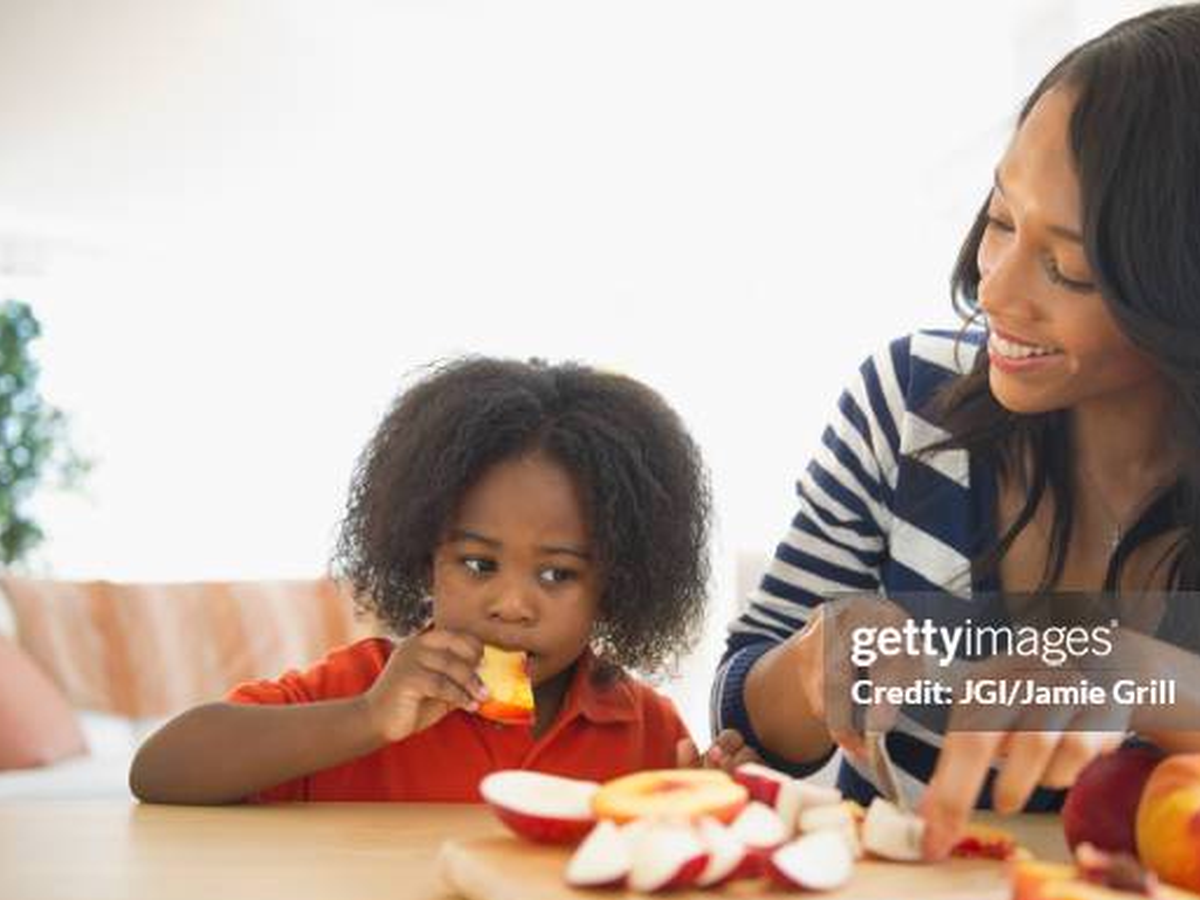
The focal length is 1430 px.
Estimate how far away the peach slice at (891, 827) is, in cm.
85.4
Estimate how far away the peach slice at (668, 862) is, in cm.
74.0
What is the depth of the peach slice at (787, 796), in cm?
92.6
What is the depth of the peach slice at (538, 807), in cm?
87.9
